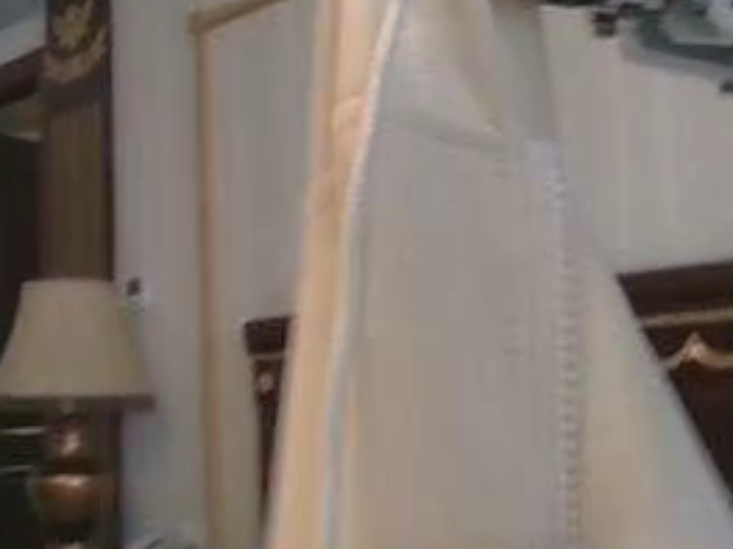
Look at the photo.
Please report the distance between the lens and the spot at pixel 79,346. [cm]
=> 253.5 cm
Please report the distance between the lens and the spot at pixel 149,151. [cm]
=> 286.9 cm
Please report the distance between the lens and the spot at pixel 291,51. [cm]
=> 256.3 cm
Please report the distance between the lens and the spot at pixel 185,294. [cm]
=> 272.6 cm
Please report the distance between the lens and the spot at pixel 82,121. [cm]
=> 303.5 cm
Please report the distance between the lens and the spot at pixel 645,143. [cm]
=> 199.1 cm
